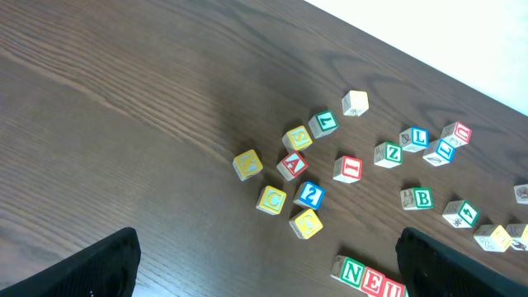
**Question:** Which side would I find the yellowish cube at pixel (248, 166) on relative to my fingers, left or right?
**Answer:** Left.

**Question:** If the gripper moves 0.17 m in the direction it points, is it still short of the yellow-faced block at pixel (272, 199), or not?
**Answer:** Yes

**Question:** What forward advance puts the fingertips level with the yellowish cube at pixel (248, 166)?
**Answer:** 0.244 m along the approach axis.

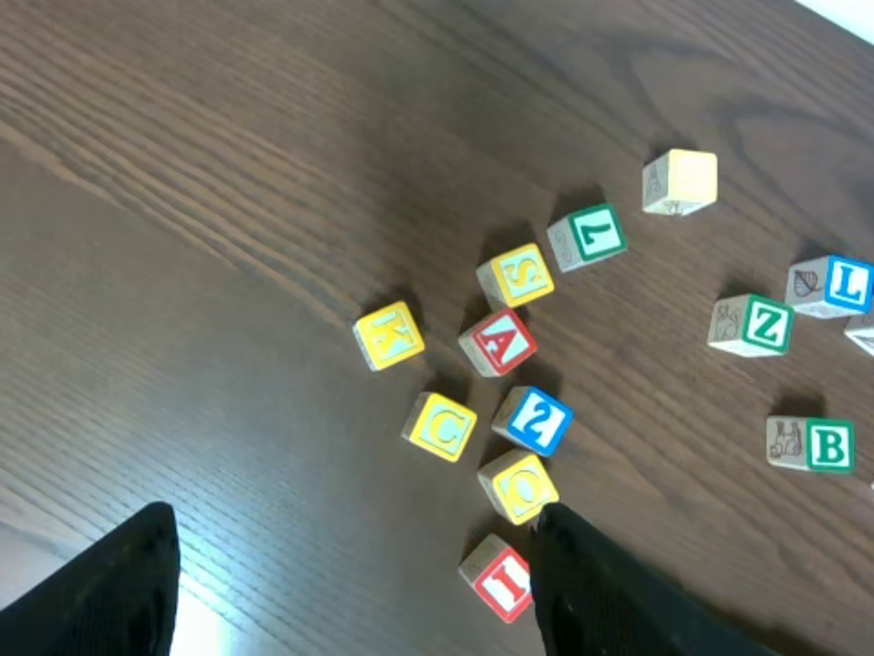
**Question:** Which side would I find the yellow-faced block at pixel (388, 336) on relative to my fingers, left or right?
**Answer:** Right.

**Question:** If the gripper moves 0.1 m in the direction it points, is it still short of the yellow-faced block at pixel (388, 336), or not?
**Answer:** Yes

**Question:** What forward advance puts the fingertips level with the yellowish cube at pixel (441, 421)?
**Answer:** 0.200 m along the approach axis.

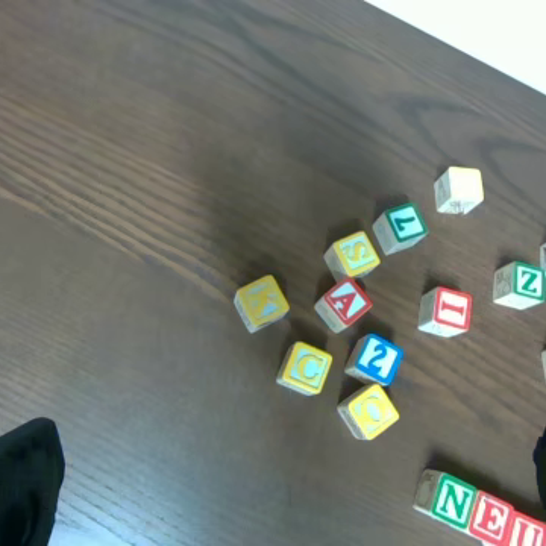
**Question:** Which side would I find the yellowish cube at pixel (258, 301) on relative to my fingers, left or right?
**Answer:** Left.

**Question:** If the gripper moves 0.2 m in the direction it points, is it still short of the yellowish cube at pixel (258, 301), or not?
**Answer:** Yes

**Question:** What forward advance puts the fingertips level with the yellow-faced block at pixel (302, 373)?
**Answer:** 0.215 m along the approach axis.

